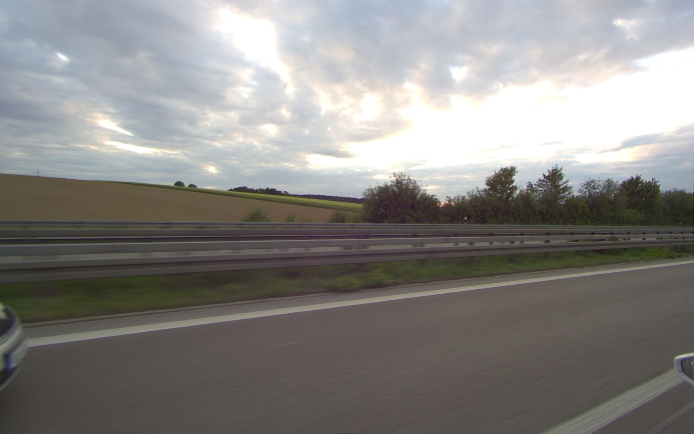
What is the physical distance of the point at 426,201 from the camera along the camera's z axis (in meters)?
36.5

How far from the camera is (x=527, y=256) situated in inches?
494

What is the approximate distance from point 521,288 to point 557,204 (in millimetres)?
47402

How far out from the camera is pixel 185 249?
21.8 ft

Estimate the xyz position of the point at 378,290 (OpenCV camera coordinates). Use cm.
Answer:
(59, 139, 728)

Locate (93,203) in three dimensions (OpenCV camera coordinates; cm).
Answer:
(-4133, -245, 5750)

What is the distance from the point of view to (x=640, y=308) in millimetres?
6138

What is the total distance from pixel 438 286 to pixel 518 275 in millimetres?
3261

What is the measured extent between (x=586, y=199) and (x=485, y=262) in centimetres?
5280

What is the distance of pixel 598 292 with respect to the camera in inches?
287

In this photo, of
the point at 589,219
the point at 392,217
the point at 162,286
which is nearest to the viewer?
the point at 162,286

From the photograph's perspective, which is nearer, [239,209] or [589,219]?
[589,219]

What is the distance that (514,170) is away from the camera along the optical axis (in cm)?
4355

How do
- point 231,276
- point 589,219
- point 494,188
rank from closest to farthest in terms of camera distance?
point 231,276 < point 494,188 < point 589,219

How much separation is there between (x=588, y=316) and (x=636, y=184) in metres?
76.7

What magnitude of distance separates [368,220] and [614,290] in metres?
24.8

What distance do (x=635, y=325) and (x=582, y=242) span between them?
31.7ft

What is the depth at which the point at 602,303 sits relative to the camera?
6.47 meters

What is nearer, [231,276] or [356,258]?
[231,276]

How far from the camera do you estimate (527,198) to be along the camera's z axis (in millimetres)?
44112

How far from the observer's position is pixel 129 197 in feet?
242

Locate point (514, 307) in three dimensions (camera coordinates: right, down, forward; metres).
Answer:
(2.77, 1.42, 5.98)
